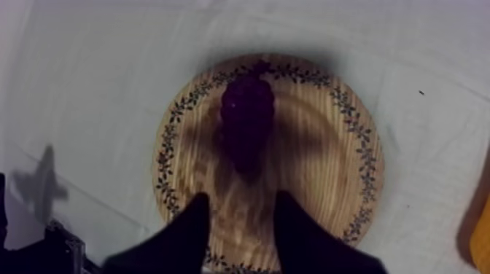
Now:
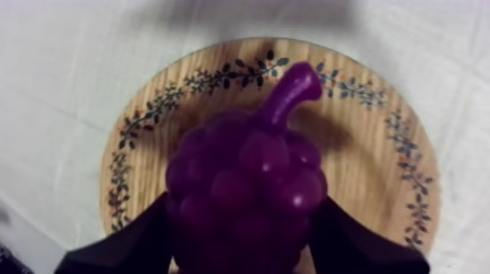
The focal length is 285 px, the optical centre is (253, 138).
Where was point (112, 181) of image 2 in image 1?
[163, 145]
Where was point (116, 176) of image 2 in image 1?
[165, 142]
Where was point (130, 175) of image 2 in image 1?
[175, 140]
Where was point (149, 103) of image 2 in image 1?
[190, 93]
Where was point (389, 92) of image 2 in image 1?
[331, 76]
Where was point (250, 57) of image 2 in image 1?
[249, 63]
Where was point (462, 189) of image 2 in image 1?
[402, 141]
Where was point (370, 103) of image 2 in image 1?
[319, 84]
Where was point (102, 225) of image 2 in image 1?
[151, 179]
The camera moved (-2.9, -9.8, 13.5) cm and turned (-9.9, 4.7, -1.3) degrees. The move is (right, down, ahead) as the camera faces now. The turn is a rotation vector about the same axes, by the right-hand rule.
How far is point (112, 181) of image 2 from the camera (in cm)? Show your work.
Same point in image 1: (163, 145)
Lens distortion: too large to triangulate
Depth ≈ 23.3 cm
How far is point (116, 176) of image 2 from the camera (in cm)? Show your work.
Same point in image 1: (165, 142)
Lens distortion: too large to triangulate
Depth ≈ 23.2 cm
